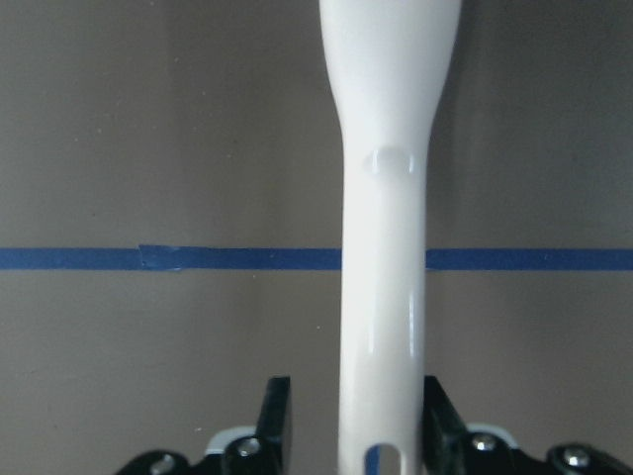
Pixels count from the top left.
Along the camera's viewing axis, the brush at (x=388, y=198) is 12.2 cm out.
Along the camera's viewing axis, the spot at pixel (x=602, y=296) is 20.4 cm out.
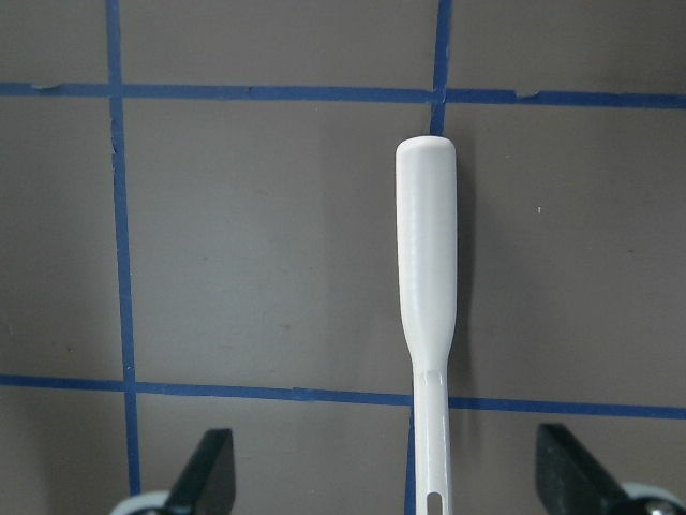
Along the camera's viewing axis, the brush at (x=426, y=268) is 32.6 cm out.
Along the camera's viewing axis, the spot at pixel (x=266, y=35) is 35.8 cm out.
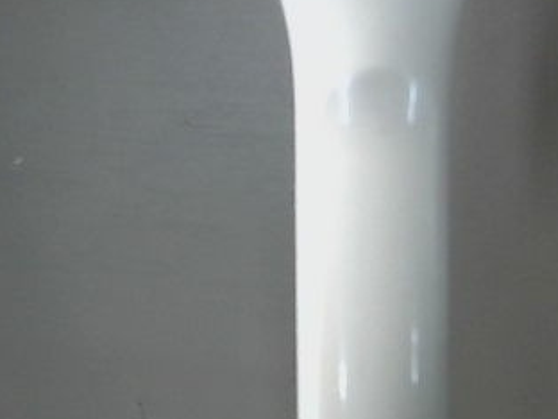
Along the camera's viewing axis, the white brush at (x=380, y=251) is 12.4 cm out.
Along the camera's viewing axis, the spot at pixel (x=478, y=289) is 30.7 cm out.
